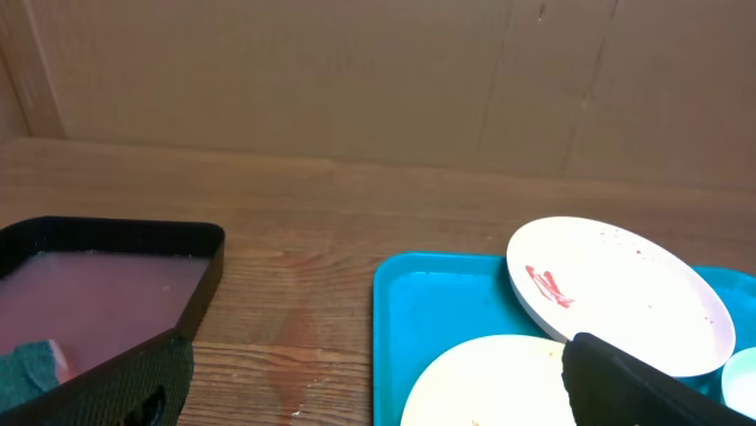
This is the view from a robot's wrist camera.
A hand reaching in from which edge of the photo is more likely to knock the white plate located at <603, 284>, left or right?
Right

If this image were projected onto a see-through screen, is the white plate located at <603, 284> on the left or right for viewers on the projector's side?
Right

